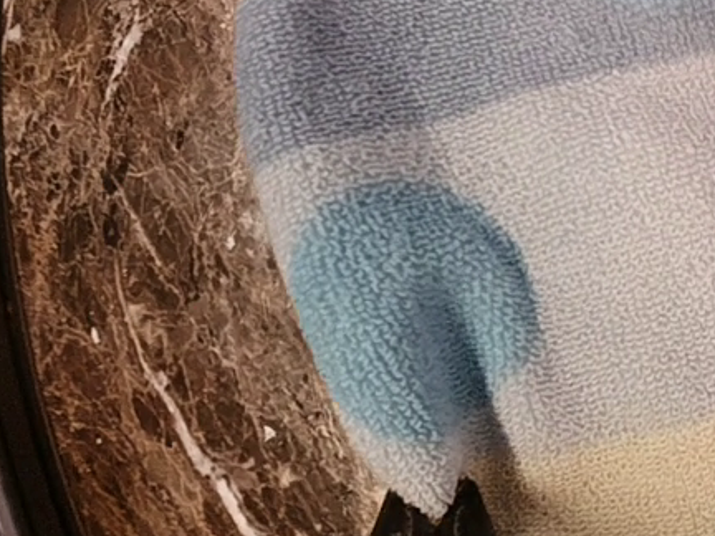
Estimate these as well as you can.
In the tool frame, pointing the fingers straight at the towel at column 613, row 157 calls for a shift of 3 centimeters to the right and 6 centimeters up.
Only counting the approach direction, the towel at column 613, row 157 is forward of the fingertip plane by 2 centimeters.
